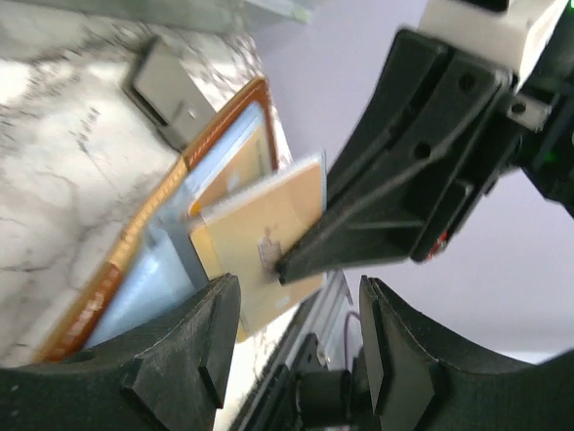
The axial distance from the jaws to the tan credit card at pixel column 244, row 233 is 0.9cm.
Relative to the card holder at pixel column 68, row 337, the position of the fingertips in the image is higher.
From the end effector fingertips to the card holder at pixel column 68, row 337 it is 7.9cm.
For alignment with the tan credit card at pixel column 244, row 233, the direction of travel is left.
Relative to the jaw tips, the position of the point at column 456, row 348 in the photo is lower.
